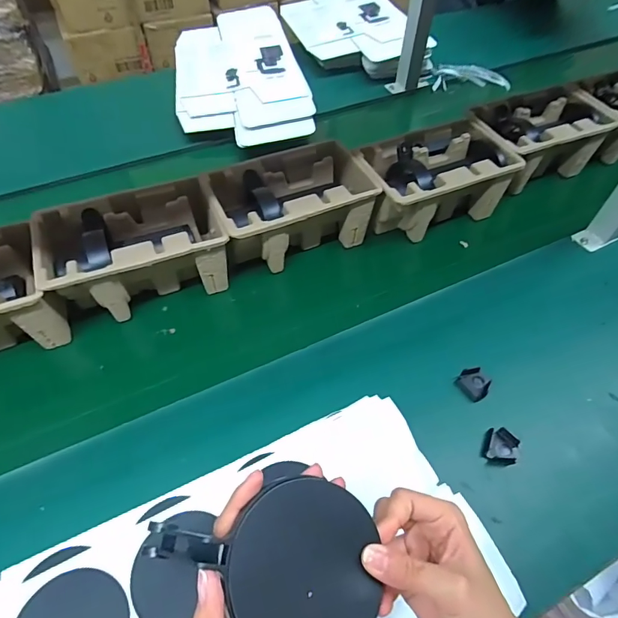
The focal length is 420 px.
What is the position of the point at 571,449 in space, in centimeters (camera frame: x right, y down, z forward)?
(29.3, 15.7, 46.7)

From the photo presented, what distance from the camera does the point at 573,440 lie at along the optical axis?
473mm

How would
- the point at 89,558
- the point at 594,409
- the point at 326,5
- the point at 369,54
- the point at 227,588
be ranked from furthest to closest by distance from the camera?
the point at 326,5 > the point at 369,54 > the point at 594,409 > the point at 89,558 > the point at 227,588

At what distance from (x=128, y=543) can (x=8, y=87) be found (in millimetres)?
1759

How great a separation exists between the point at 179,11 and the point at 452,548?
5.972 feet

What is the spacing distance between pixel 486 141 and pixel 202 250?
48.5cm

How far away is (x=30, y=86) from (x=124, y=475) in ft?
5.501

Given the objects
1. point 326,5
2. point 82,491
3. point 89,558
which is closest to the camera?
point 89,558

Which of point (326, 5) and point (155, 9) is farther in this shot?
point (155, 9)

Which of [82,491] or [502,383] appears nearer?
[82,491]

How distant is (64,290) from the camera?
503 millimetres

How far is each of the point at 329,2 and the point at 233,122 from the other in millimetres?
624

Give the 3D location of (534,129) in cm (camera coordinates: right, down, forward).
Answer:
(37.3, -29.6, 69.0)

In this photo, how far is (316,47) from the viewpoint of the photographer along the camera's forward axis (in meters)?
1.017

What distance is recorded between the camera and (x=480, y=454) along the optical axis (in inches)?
18.32

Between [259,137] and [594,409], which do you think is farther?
[259,137]

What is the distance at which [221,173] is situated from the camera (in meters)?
0.594

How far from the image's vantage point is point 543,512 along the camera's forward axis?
1.415 feet

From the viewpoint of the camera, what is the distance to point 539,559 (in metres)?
0.404

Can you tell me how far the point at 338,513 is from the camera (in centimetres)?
26.8

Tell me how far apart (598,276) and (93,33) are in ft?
5.630

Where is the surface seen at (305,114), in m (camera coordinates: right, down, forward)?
(-0.006, -0.381, 0.818)

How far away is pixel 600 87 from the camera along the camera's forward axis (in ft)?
2.588
